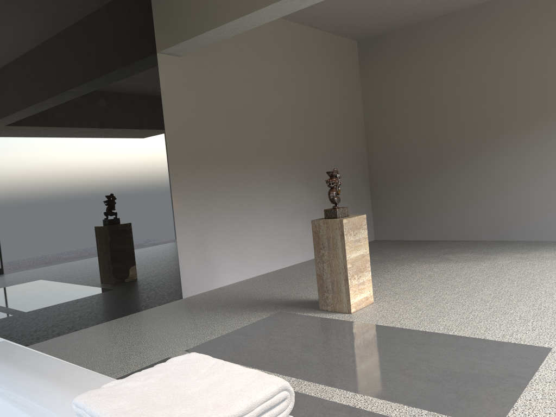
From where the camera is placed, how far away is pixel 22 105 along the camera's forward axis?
11.6 ft

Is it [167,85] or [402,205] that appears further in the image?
[402,205]

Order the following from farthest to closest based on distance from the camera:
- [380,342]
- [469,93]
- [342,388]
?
[469,93] > [380,342] > [342,388]

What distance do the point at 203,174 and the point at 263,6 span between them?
1.82 m

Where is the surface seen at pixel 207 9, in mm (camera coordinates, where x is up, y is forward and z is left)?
(1604, 3978, 581)

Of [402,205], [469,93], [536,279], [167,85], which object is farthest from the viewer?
[402,205]

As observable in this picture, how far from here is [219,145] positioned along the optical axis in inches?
197

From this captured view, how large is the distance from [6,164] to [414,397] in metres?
3.08

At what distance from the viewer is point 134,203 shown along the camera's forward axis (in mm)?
4220

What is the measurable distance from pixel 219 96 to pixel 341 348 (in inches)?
123

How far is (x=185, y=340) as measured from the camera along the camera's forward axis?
328 centimetres

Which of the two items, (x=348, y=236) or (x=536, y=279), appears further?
(x=536, y=279)

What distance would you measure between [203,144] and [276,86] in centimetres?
141

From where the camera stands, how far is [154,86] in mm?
4433

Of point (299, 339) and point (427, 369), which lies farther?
point (299, 339)

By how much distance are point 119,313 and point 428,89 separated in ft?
16.1

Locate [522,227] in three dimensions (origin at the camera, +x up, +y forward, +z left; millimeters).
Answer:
(-292, 5963, -3029)

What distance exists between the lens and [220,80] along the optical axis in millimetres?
5065

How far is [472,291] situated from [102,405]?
3496 millimetres

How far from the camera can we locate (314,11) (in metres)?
5.73

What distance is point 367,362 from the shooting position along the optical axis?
2.58m

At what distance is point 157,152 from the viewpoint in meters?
4.43

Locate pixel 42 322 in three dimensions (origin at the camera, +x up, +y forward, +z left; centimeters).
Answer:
(-88, 358, 175)
